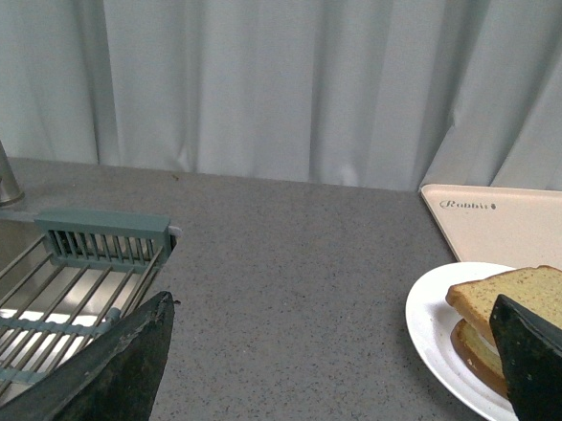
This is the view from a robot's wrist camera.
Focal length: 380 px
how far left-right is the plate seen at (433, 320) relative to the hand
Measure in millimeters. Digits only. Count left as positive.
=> -138
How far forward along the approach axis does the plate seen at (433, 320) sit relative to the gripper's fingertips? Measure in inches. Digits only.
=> 8.9
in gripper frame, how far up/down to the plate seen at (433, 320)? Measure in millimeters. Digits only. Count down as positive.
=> 213
